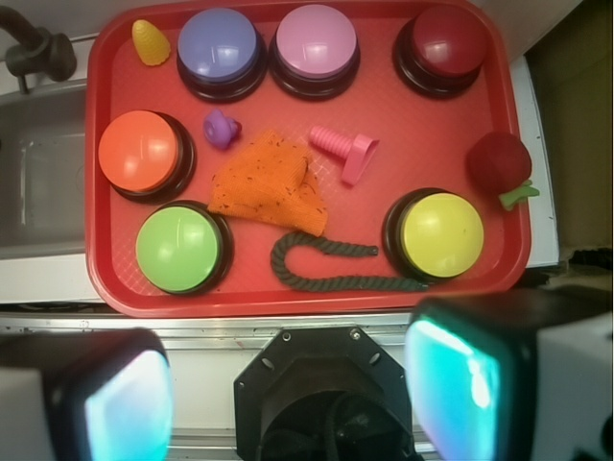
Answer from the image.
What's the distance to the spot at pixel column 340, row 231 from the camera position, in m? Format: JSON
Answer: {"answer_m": 0.296}
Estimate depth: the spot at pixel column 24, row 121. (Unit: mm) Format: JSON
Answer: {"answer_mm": 313}
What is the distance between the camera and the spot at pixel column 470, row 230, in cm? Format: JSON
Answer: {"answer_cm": 26.1}
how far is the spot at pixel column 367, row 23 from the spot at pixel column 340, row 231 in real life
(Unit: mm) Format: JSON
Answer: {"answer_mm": 214}
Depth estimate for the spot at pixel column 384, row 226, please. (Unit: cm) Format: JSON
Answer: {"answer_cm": 29.4}
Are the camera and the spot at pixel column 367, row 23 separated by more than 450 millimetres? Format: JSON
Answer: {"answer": false}
